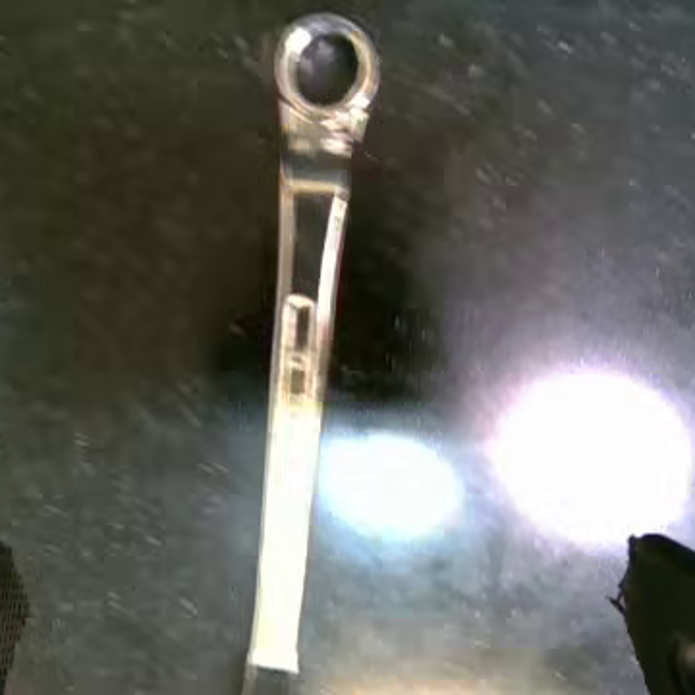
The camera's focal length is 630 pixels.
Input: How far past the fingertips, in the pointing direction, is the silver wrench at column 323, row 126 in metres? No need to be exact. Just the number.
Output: 0.09
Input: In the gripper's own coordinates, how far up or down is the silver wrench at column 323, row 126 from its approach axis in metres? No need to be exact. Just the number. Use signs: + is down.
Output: -0.06
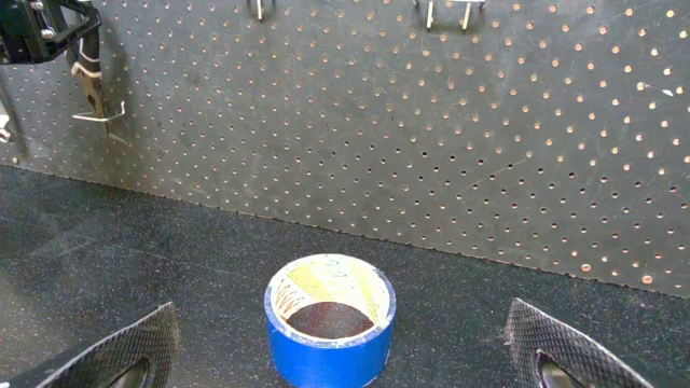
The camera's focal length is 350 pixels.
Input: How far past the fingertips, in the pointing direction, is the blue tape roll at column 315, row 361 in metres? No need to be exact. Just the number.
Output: 0.07
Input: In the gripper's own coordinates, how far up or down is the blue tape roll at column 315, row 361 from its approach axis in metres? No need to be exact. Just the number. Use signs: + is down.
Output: +0.12
